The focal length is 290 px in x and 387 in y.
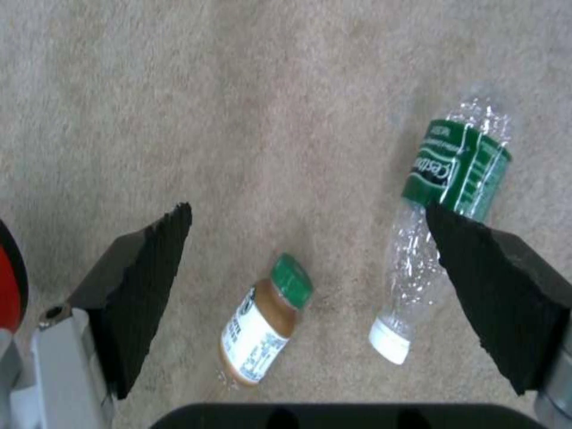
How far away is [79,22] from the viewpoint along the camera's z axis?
0.385 meters

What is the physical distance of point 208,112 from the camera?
1.099 feet

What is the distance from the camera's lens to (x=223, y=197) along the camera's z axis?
0.329m

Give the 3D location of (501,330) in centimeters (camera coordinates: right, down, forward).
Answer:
(6.4, 2.5, 8.4)

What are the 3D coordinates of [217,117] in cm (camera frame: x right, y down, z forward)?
(-7.7, -8.6, 33.2)

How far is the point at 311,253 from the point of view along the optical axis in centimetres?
30.2

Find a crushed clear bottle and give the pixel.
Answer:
[456,170]

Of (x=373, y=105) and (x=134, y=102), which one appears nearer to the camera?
(x=373, y=105)

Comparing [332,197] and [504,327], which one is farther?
[332,197]

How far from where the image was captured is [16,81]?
412 millimetres

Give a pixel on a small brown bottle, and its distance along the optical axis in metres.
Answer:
(263, 325), 0.260 metres

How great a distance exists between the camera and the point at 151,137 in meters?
0.355

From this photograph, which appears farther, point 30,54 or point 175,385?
point 30,54

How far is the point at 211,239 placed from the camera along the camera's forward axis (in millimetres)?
332

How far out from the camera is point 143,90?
358 mm

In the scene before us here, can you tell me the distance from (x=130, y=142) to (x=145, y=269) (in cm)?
32.3

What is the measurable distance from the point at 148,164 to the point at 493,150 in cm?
35.3

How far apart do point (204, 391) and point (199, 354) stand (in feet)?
0.106

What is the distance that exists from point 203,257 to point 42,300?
0.248 meters
